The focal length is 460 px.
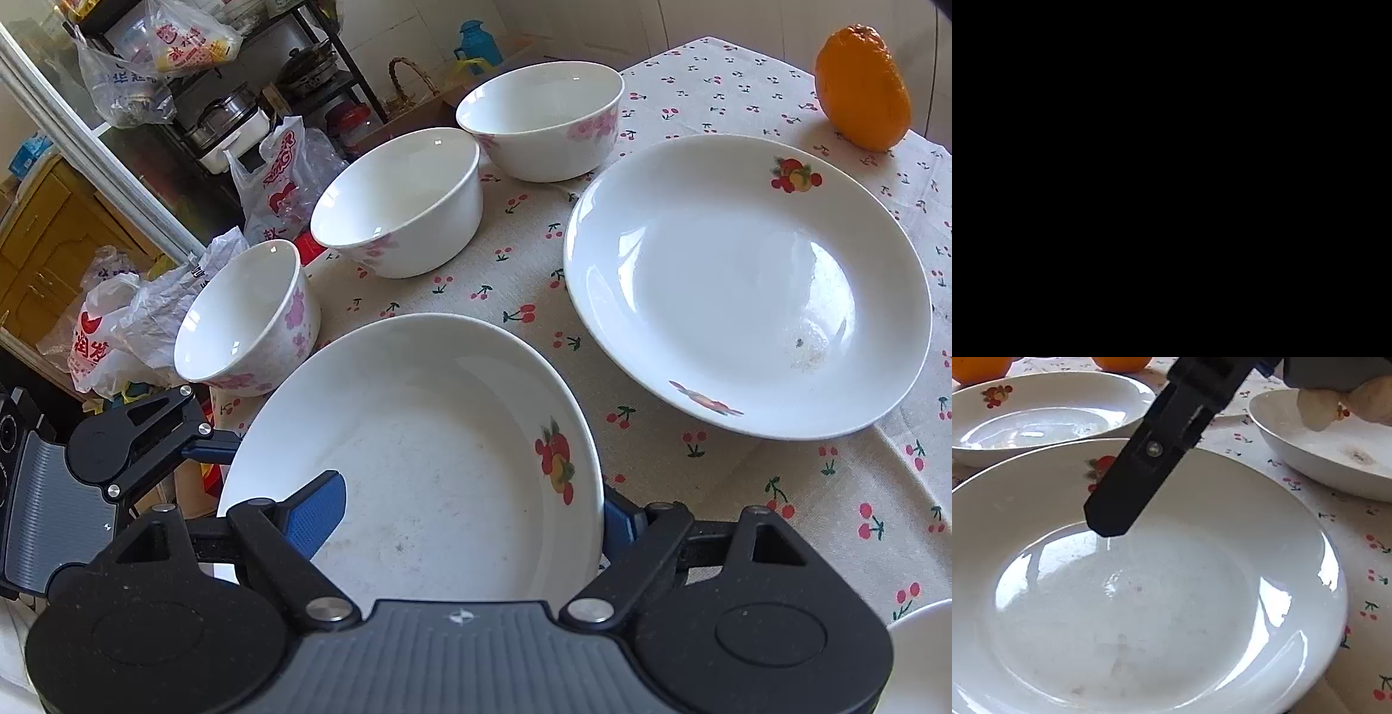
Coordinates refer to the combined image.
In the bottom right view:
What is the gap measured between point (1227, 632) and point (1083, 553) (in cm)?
7.2

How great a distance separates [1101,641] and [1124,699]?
0.026 m

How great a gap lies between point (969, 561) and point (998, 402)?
25.1cm

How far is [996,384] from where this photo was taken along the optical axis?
0.383 m

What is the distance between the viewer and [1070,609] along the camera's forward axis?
176 mm

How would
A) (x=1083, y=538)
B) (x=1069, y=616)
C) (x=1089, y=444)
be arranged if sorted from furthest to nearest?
(x=1089, y=444) → (x=1083, y=538) → (x=1069, y=616)

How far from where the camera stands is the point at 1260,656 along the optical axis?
6.32 inches

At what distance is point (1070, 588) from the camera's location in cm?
18.4

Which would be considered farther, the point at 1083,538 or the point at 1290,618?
the point at 1083,538

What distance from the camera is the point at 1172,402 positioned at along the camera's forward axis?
0.136 meters

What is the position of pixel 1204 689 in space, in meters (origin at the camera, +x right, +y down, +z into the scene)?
(0.012, 0.054, 0.155)

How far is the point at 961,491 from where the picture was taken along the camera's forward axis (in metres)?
0.187

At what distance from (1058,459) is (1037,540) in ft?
0.146

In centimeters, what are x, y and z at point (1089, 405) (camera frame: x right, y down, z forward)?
(-6.9, -11.5, 38.9)

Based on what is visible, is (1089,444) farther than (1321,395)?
Yes

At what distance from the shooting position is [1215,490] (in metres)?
0.213

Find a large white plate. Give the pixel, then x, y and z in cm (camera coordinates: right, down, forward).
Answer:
(1118,611), at (-2.1, 3.0, 17.8)

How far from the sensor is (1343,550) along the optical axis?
0.255m
